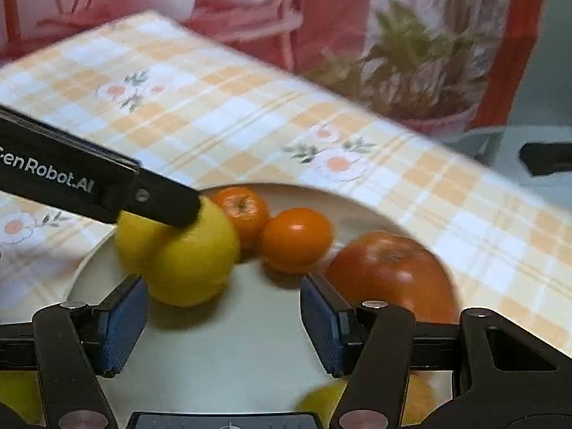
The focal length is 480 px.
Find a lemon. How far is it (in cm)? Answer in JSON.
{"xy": [193, 255], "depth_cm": 21.5}
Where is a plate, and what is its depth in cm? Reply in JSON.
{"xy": [247, 357], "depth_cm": 21.8}
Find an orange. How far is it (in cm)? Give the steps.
Position in the image: (295, 239)
Opposite edges: (279, 272), (311, 209)
Size in the image = √((311 - 279)² + (272 - 209)²) = 71 px
Actual size ≈ 3.8 cm
Distance from the camera = focal length · actual size / size in the image = 480 · 3.8 / 71 = 25.7 cm
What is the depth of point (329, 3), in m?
0.67
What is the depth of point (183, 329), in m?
0.23
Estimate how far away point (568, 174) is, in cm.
106.7
